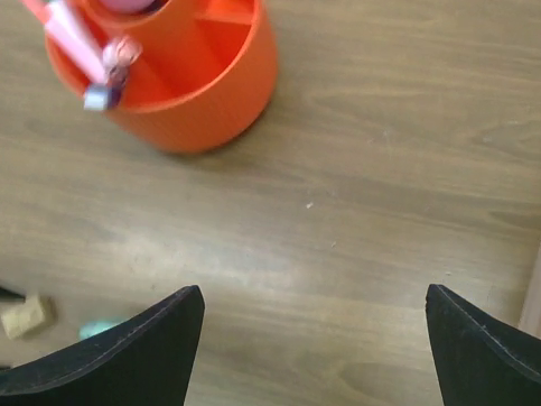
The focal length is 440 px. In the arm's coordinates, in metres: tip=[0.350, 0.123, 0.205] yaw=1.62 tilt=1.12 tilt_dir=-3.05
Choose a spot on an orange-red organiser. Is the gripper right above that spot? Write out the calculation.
Orange-red organiser: at (188, 33)
Spot straight below the gripper: (341, 325)
Gap right in the image ≈ -0.094 m
Gap up in the image ≈ 0.187 m
Image right, in the arm's axes = (cos(yaw), sin(yaw)) = (cos(1.62), sin(1.62)) = (-0.049, 0.999)
Image up, in the arm's axes = (-sin(yaw), cos(yaw)) = (-0.999, -0.049)
Move = gap right · image right + gap up · image up = -0.094 · (-0.049, 0.999) + 0.187 · (-0.999, -0.049) = (-0.182, -0.103) m
Goal = tip + move = (0.350, 0.123) + (-0.182, -0.103) = (0.168, 0.020) m
Distance to move = √((-0.182)² + (-0.103)²) = 0.209 m
Lined up (within 0.02 m)? 0.209 ≥ 0.02, so no
